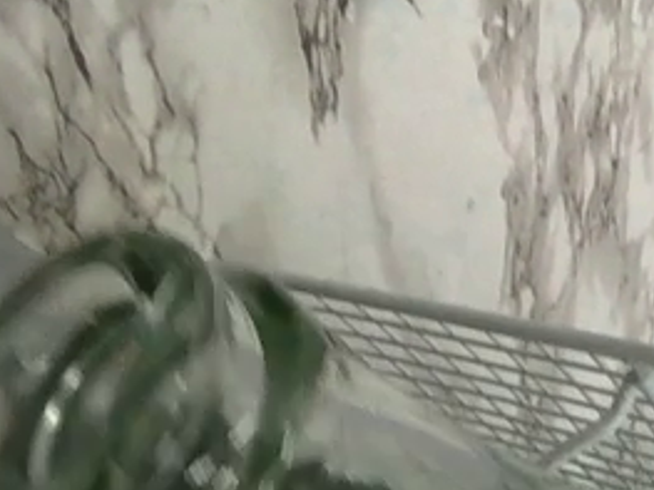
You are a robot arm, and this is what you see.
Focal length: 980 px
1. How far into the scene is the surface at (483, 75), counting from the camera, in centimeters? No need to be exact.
about 34 cm
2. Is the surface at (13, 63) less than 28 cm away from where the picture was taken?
yes
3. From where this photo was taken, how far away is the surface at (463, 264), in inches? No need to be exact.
about 14 in
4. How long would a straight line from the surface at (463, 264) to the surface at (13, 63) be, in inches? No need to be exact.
about 7 in
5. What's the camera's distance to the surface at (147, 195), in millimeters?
about 249 mm
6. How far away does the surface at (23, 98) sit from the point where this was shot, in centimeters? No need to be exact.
about 22 cm
